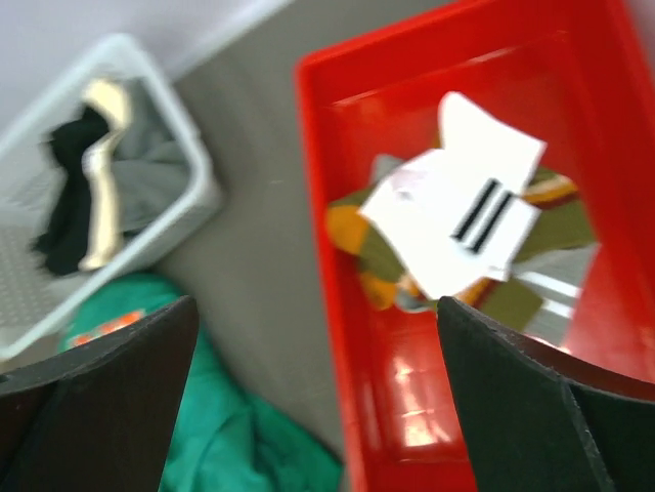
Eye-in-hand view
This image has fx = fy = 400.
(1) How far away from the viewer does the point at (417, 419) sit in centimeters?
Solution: 39.2
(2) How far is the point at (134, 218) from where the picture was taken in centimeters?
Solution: 44.7
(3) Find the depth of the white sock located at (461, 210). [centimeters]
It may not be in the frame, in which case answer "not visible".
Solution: 35.4
